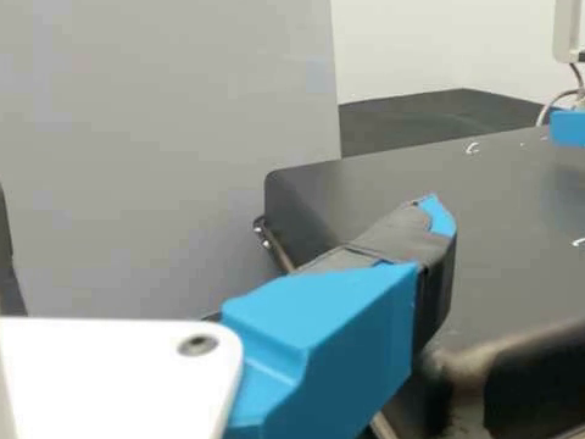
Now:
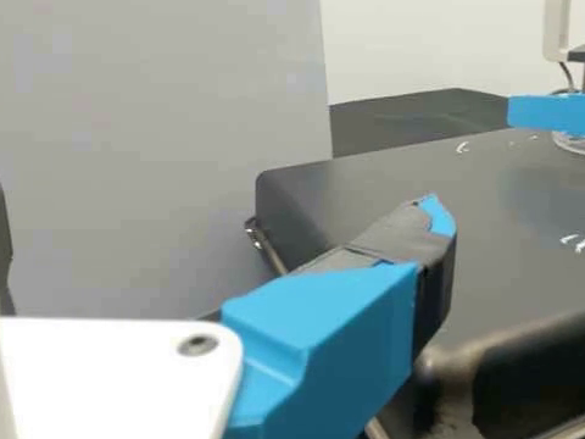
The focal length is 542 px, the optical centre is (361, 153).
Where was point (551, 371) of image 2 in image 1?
[563, 375]
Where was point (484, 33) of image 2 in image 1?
[493, 33]
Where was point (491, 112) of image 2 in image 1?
[500, 113]
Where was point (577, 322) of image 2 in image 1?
out of view
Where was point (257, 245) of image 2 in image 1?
[266, 245]
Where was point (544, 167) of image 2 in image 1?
[555, 169]
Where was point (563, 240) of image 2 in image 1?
[575, 243]
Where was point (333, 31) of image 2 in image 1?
[341, 30]
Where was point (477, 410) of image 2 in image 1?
[488, 413]
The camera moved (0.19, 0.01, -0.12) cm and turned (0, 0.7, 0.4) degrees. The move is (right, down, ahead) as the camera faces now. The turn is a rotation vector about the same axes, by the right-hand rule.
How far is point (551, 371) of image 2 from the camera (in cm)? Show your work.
Same point in image 1: (563, 375)
Lens distortion: small
Without the rotation = (563, 375) rotated by (0, -0.7, -0.4) degrees = (557, 373)
Shift in x = 557 - 551 = 6 px, too small to triangulate
Estimated depth: about 22.5 cm
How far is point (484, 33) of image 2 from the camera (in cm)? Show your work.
Same point in image 1: (493, 33)
Lens distortion: small
Without the rotation = (493, 33) rotated by (0, -0.7, -0.4) degrees = (485, 32)
Shift in x = 485 - 484 = 1 px, too small to triangulate
Estimated depth: about 138.9 cm
